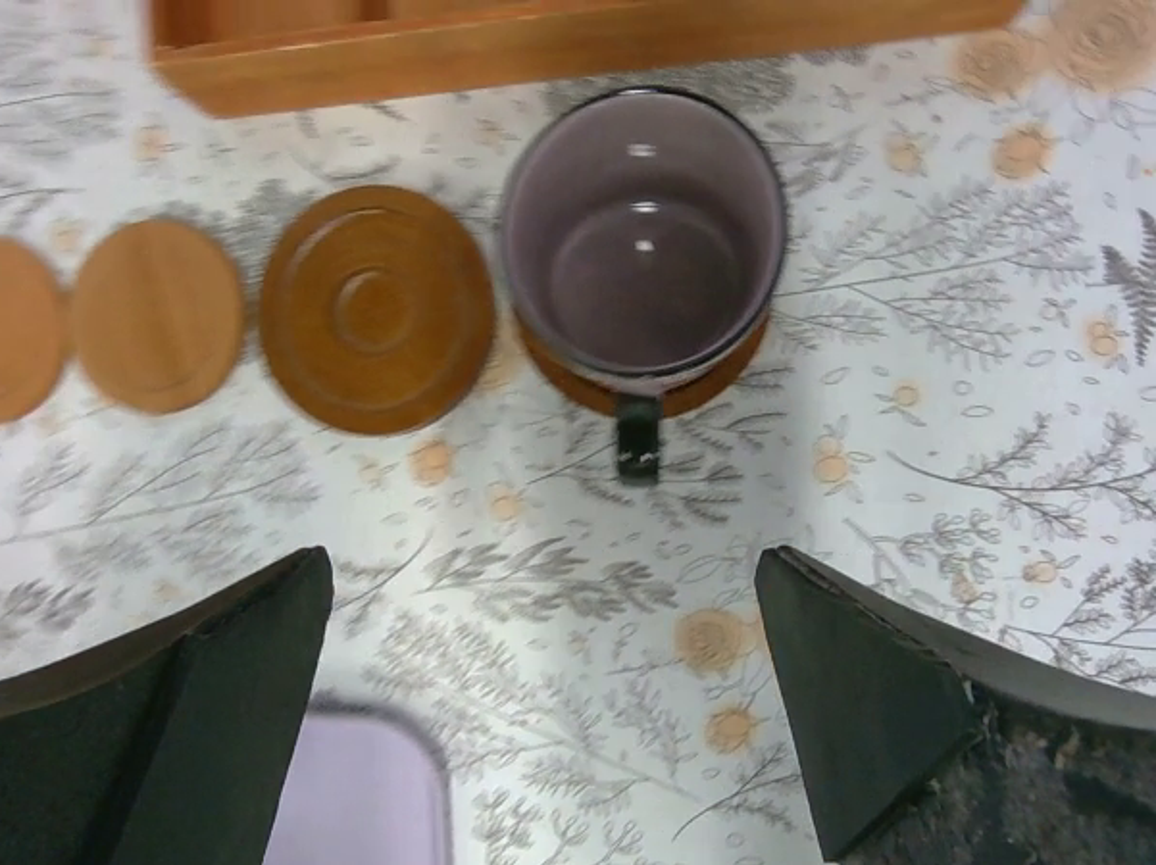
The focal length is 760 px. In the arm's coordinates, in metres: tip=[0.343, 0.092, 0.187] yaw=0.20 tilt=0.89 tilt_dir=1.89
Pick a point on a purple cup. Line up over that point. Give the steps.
Purple cup: at (641, 233)
Where the gripper would land: (608, 517)
Error right in the image ≈ 0.015 m
Error up in the image ≈ 0.117 m
Image right, in the arm's axes = (cos(yaw), sin(yaw)) = (cos(0.20), sin(0.20)) = (0.980, 0.199)
Image up, in the arm's axes = (-sin(yaw), cos(yaw)) = (-0.199, 0.980)
Move = error right · image right + error up · image up = 0.015 · (0.980, 0.199) + 0.117 · (-0.199, 0.980) = (-0.009, 0.118) m
Target = tip + move = (0.343, 0.092) + (-0.009, 0.118) = (0.334, 0.210) m
Distance to move = √((-0.009)² + 0.118²) = 0.118 m
Lined up to begin with (within 0.02 m)? 0.118 ≥ 0.02, so no
